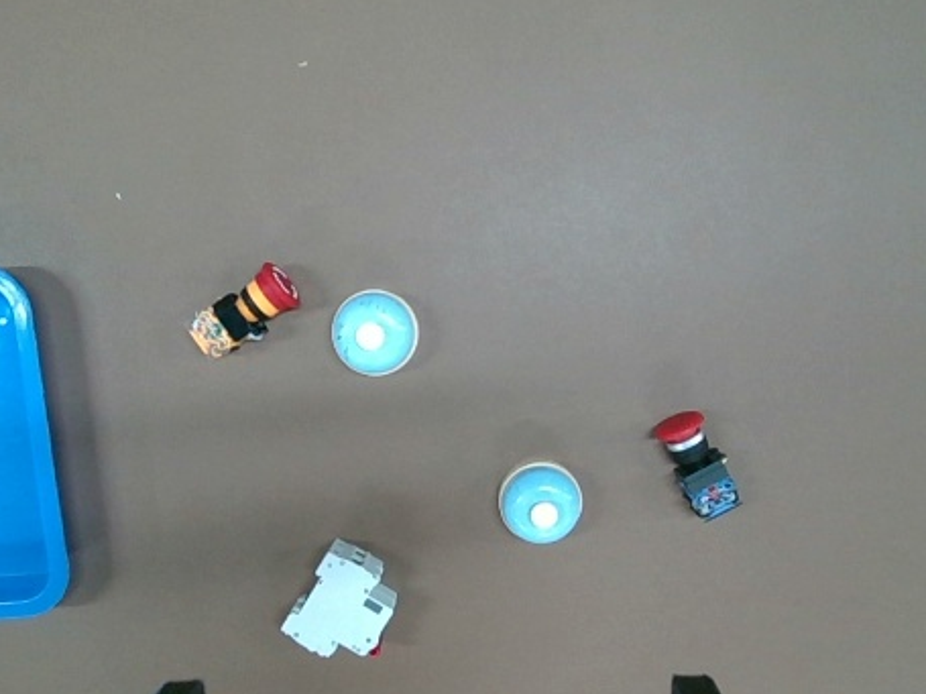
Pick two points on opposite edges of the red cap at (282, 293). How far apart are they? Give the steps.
True size ~ 3.5 cm
Opposite edges: (263, 267), (293, 308)
Size in the image = sqrt((293 - 263)**2 + (308 - 267)**2) = 51 px
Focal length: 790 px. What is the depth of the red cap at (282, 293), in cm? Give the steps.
Depth = focal length * true size / size in the image = 790 * 3.5 / 51 = 54.2 cm
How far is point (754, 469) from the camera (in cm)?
61.8
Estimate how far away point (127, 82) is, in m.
0.57
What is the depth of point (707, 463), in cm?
59.2
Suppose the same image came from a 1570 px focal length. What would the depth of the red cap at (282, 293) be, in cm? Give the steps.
Depth = focal length * true size / size in the image = 1570 * 3.5 / 51 = 107.7 cm
